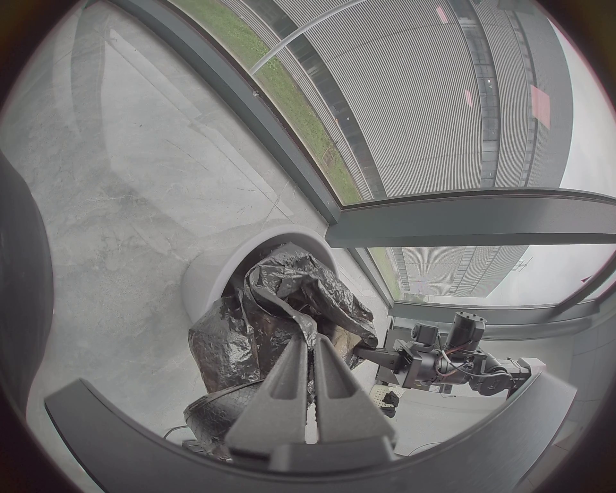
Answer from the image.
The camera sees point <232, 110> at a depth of 33 centimetres.
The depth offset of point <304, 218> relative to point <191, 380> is 33 centimetres.
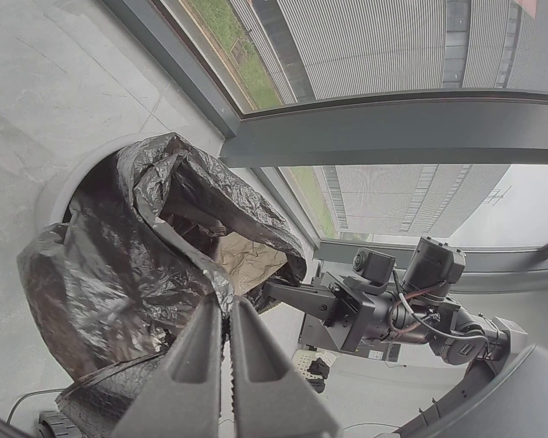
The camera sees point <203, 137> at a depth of 59 centimetres.
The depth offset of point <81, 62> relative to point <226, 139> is -41 centimetres.
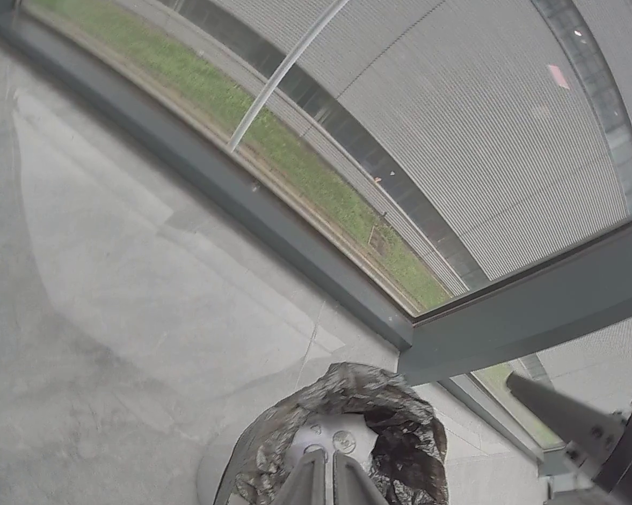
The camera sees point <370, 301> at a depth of 62 centimetres.
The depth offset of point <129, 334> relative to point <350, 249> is -31 centimetres.
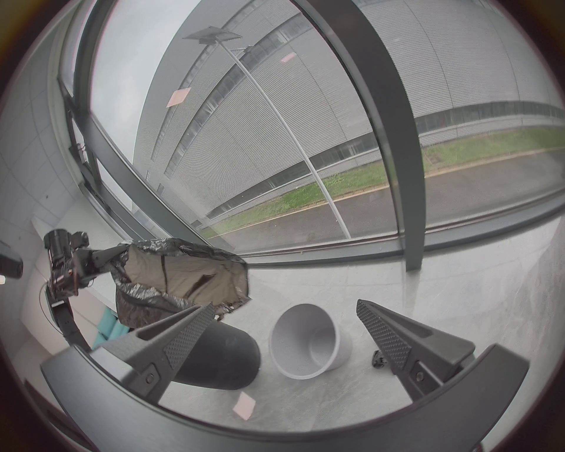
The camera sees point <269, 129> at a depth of 45 centimetres.
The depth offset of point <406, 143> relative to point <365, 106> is -5 centimetres.
